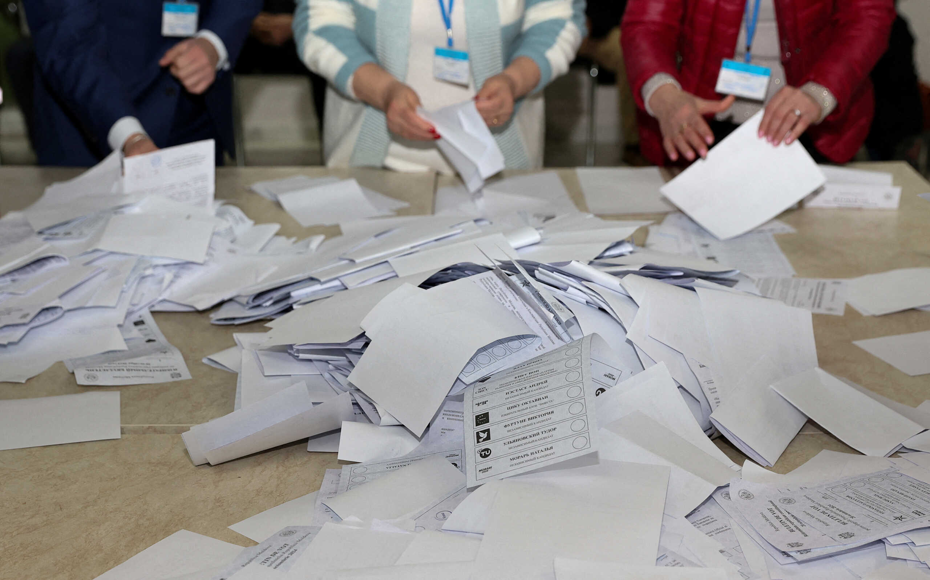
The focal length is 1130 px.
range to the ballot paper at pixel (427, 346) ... 1.09 m
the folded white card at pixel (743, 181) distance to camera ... 1.56 m
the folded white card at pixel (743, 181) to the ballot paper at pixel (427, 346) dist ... 0.66 m
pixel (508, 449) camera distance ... 1.02 m
